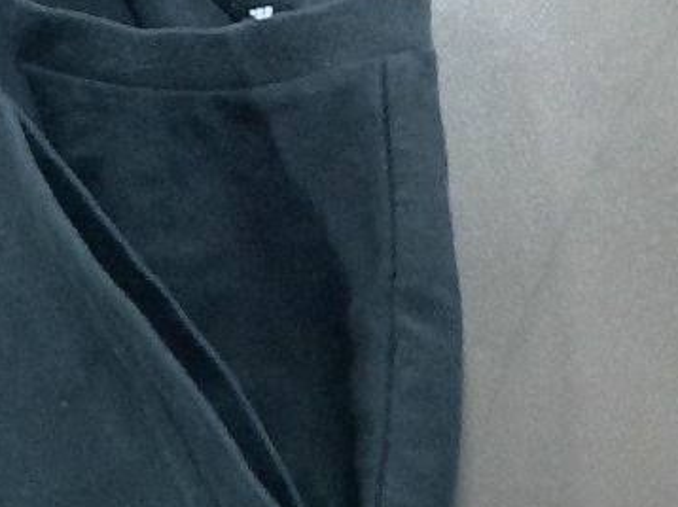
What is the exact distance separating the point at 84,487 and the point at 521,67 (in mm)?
128

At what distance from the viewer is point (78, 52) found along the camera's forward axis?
198mm

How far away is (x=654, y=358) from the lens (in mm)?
175

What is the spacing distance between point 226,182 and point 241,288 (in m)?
0.02

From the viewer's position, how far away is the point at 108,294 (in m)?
0.18

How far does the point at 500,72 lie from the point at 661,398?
0.248 feet

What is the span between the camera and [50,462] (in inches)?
6.88

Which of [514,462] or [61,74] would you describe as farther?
[61,74]

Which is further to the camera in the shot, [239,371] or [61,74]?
[61,74]

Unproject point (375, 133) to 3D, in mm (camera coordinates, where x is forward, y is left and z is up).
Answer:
(178, -7, 24)

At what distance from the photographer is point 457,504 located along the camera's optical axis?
6.73 inches

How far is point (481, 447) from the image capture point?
0.17 m

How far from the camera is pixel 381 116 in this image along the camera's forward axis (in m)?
0.18

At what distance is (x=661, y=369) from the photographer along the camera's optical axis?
0.17 meters

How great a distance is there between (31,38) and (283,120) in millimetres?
66

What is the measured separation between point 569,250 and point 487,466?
0.05 m

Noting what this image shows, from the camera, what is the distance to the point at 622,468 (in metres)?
0.17

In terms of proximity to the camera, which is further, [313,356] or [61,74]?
[61,74]

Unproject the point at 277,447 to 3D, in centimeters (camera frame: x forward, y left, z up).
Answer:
(17.2, 1.2, -3.8)

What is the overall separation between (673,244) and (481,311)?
4.0 cm

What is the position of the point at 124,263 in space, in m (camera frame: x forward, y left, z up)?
(0.181, 0.045, -0.002)
